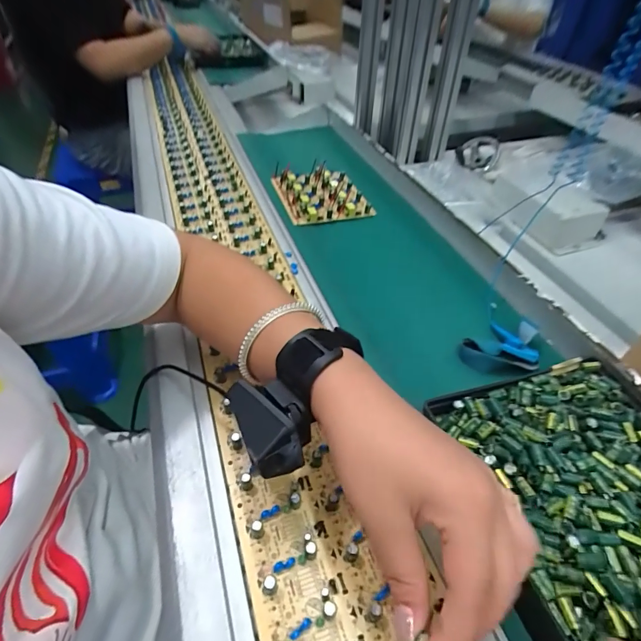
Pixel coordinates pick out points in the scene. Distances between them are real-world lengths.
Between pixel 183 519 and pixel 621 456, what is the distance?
0.31 metres

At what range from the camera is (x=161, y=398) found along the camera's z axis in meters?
0.35

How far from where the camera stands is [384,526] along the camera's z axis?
0.633ft

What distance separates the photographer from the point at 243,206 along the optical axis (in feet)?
1.98

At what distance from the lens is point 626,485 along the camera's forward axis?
0.28m

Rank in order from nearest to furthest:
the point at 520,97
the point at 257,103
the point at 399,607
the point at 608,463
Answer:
1. the point at 399,607
2. the point at 608,463
3. the point at 520,97
4. the point at 257,103

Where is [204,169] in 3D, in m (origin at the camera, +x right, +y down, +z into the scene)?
(-0.197, -0.258, 0.688)

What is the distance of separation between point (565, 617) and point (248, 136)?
0.82 meters

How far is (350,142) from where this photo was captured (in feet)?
2.49

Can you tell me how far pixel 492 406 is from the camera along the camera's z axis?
0.30 metres

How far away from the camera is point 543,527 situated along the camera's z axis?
25.4cm

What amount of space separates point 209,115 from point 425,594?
38.11 inches

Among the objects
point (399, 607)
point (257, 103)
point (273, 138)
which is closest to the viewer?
point (399, 607)

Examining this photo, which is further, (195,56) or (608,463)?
(195,56)

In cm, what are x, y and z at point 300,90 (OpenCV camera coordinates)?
(-7.0, -78.3, 137.3)

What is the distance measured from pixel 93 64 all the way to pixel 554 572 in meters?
1.38

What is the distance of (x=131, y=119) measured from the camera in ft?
2.85

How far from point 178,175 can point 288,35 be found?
123.8 cm

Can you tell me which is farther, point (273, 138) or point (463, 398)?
point (273, 138)

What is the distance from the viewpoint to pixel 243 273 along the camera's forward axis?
1.019 ft

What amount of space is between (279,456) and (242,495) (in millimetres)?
99

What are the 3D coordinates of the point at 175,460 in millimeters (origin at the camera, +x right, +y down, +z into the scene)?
(-110, 106, 305)

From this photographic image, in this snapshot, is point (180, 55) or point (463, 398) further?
point (180, 55)
